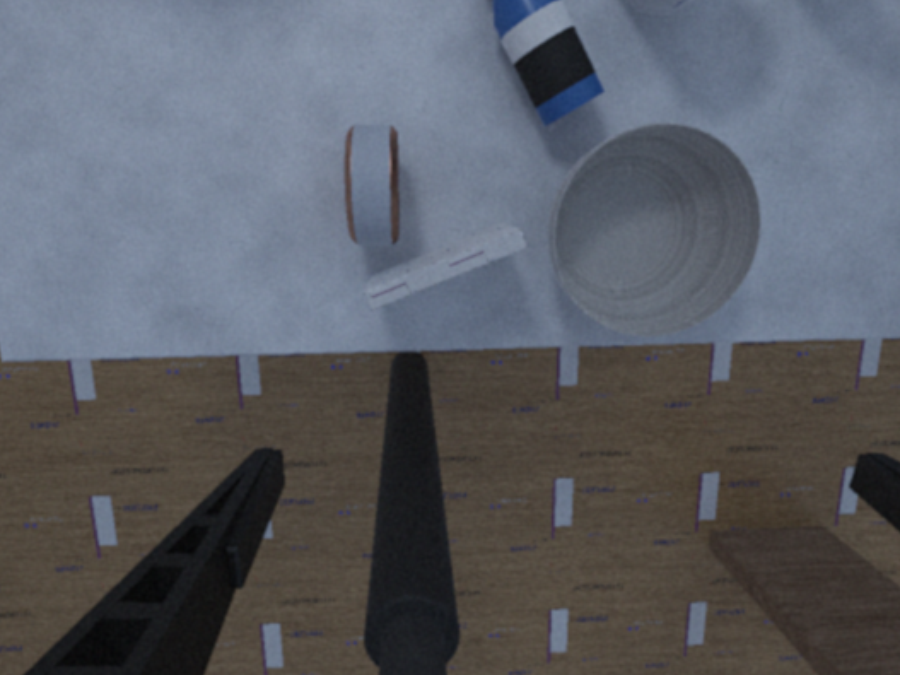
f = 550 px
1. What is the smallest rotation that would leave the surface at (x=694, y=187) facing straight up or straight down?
Approx. 58°.
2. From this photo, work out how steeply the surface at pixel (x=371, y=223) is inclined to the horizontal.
Approx. 37°.
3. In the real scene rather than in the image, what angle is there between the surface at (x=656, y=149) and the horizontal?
Approx. 62°.
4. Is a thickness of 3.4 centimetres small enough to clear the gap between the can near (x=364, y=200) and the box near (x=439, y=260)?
No.
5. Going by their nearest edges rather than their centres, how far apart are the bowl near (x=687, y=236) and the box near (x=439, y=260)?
Approx. 2.0 centimetres.
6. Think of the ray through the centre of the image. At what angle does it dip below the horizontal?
Approx. 75°.
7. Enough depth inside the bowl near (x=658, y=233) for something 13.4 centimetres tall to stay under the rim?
No.
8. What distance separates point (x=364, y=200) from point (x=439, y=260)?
Approx. 6.4 centimetres.
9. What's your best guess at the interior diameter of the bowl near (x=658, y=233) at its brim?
Approx. 14.7 centimetres.
